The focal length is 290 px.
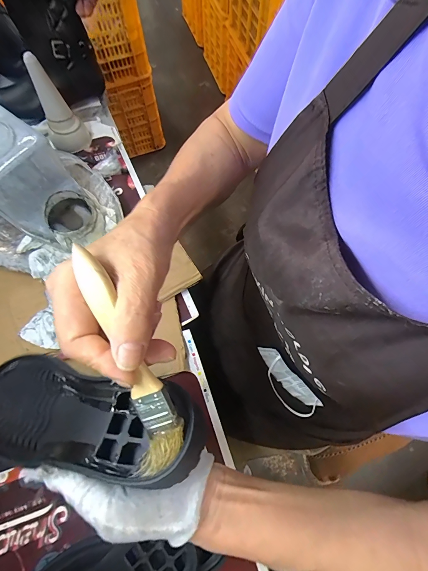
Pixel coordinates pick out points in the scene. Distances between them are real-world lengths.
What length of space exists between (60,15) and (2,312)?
497 millimetres

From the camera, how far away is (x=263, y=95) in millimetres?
284

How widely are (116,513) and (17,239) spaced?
43.5cm

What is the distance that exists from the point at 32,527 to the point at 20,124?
1.603 feet

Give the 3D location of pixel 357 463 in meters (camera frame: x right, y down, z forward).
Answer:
(0.253, 0.315, 0.514)

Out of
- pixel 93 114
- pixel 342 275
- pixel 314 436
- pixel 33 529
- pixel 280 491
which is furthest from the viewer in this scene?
pixel 93 114

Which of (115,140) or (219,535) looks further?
(115,140)

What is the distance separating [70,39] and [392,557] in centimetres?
78.4

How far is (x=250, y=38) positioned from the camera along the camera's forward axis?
1.172 m

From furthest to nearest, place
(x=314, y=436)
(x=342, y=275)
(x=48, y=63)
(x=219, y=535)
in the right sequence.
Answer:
(x=48, y=63) > (x=314, y=436) > (x=219, y=535) > (x=342, y=275)

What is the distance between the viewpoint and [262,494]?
0.224m

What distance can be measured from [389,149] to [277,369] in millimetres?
271

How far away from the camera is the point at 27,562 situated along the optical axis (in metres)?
0.332

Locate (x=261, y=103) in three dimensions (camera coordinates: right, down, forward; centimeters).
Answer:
(4.6, -18.0, 28.7)

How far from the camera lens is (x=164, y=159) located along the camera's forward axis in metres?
1.604

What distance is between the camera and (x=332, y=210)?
0.209m

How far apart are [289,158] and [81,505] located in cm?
28.2

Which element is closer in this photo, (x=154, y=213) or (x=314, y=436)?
(x=154, y=213)

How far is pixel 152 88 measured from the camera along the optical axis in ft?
4.203

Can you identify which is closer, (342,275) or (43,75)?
(342,275)

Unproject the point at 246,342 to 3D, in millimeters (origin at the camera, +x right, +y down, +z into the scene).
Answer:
(46, 80, 403)

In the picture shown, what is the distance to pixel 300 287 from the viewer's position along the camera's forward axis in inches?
7.51

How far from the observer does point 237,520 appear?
0.207 metres
